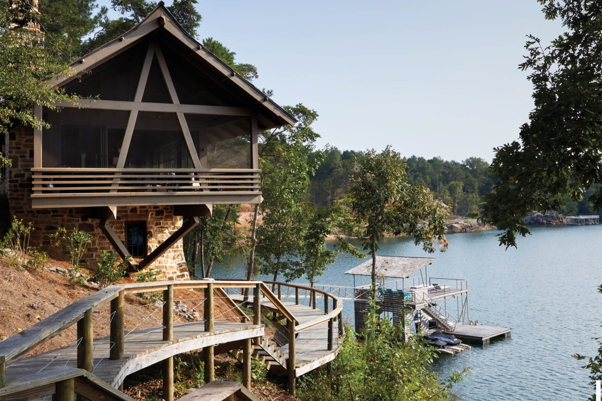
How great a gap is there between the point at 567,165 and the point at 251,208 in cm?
3725

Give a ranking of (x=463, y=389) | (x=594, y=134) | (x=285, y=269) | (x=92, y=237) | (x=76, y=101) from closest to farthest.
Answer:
(x=594, y=134)
(x=76, y=101)
(x=92, y=237)
(x=463, y=389)
(x=285, y=269)

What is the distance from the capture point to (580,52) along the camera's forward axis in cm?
991

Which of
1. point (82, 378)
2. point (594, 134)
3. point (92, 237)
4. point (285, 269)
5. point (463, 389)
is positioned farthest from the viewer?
point (285, 269)

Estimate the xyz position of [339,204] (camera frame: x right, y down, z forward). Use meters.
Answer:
(1.92, 0.18, 23.25)

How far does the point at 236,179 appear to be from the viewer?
1320cm

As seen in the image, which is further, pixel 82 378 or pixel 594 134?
pixel 594 134

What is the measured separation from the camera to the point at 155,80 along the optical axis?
482 inches

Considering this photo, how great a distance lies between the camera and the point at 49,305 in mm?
8571

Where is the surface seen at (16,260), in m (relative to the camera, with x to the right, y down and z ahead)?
(-5.88, 1.23, 9.87)

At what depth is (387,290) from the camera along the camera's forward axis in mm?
26560

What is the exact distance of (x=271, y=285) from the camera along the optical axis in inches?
799

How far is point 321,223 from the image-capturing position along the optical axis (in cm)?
2290

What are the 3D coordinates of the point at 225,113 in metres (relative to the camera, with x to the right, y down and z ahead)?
(-2.08, -2.41, 12.89)

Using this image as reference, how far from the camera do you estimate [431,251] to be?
2116 cm

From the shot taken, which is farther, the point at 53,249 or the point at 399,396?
the point at 53,249

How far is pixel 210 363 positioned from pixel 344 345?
4236 millimetres

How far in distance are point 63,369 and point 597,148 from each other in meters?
10.2

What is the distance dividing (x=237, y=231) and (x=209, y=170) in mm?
18962

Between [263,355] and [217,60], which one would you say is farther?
[217,60]

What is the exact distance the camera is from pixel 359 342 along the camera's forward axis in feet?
51.5

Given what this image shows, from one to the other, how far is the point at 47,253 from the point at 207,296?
7226 mm

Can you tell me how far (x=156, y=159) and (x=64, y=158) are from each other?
213 centimetres
